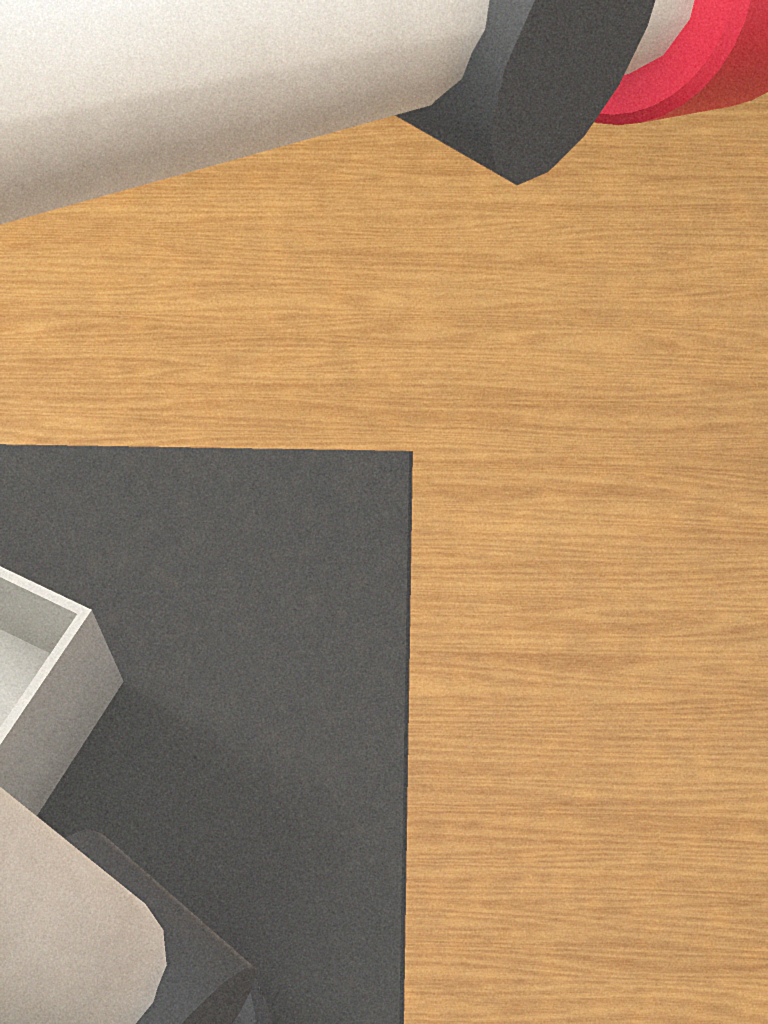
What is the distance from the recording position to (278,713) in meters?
0.607

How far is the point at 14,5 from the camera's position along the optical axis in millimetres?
150

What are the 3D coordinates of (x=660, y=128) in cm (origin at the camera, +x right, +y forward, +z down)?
(43.7, 209.9, -60.6)

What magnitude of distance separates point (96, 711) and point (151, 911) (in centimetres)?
20.4

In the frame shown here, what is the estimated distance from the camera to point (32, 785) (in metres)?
0.566

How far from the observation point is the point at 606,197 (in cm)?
202.6

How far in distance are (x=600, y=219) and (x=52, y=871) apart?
183.3 cm

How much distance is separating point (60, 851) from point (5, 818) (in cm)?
4.0

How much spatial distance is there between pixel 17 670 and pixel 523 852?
1.012 m

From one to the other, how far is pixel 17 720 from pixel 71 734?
59 millimetres

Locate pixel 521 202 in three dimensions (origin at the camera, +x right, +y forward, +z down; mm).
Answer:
(209, 2022, -471)

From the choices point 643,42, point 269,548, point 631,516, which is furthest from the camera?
point 631,516

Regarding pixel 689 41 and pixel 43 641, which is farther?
pixel 43 641

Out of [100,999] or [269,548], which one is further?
[269,548]

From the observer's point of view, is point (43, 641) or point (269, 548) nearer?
point (43, 641)

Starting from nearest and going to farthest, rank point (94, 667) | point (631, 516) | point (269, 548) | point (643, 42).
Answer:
point (643, 42), point (94, 667), point (269, 548), point (631, 516)

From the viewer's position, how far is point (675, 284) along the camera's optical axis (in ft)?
6.361

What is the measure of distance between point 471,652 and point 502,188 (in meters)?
0.779

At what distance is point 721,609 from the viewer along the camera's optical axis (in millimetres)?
1673

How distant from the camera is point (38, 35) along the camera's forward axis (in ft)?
0.503

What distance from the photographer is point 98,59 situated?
16.3 centimetres

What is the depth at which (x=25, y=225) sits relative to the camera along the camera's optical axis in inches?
78.97

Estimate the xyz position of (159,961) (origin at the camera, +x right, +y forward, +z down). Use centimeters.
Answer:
(-6.5, 38.4, 13.0)
